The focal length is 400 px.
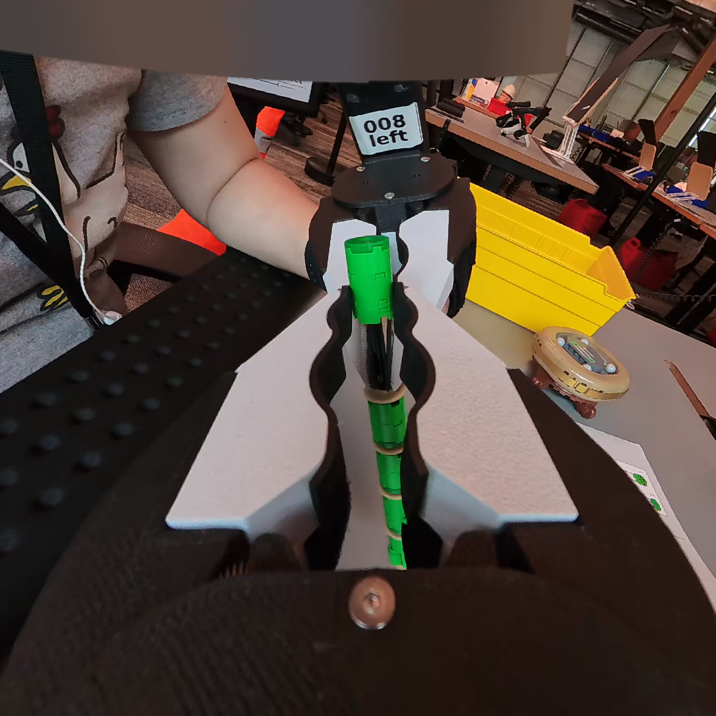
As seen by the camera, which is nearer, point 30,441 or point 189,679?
point 189,679

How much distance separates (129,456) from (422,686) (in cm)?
21.9

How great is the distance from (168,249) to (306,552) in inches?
18.06

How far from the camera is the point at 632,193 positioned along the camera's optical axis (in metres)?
3.588

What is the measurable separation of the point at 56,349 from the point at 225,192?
7.77 inches

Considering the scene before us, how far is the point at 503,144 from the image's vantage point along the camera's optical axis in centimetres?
145.5

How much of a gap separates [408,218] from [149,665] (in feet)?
0.667

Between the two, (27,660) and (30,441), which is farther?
(30,441)

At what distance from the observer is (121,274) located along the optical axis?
1.678 ft

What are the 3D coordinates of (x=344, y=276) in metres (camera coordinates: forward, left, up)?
(0.183, 0.005, 0.039)

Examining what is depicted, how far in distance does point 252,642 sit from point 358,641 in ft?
0.041

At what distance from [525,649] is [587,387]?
1.258 ft

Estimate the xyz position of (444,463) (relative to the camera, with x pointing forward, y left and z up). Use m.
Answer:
(0.073, -0.016, -0.019)

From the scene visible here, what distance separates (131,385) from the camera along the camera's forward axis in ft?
0.832

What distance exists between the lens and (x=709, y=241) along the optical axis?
2.477m

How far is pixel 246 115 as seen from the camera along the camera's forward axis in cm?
77.6

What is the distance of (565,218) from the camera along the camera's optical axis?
4.310 m

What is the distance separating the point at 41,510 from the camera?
19.5 centimetres

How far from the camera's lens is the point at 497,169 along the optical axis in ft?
5.115

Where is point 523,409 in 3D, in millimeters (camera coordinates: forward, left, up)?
(83, -35, -10)
